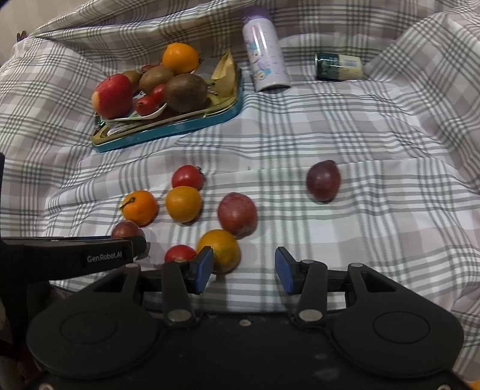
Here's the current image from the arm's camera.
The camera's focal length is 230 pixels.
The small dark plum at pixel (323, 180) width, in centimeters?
Around 3.8 cm

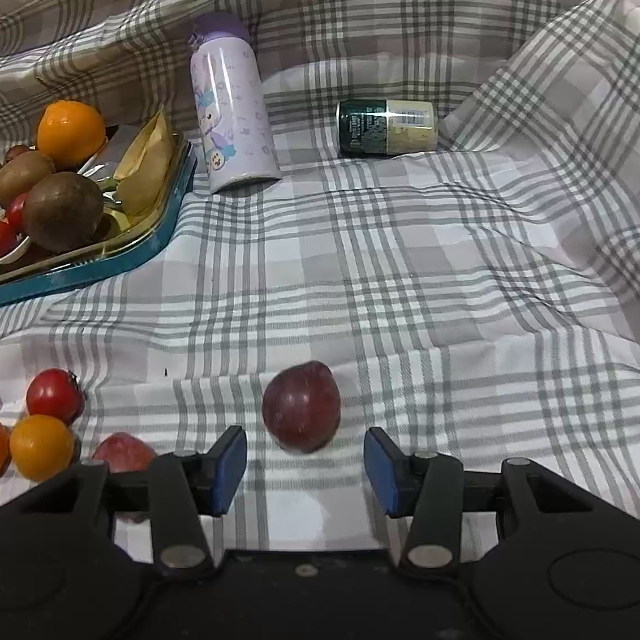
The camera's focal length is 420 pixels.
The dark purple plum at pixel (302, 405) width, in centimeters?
Around 3.9 cm

